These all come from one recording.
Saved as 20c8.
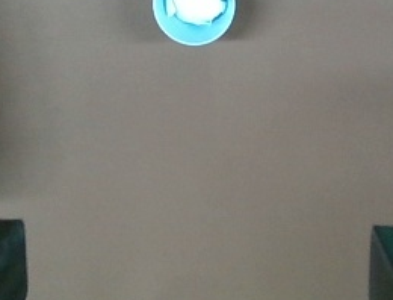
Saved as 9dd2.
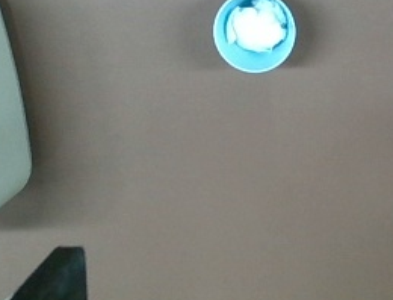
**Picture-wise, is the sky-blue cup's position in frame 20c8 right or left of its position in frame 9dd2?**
left

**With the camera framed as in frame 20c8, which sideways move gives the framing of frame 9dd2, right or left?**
left

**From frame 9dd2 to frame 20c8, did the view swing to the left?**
no

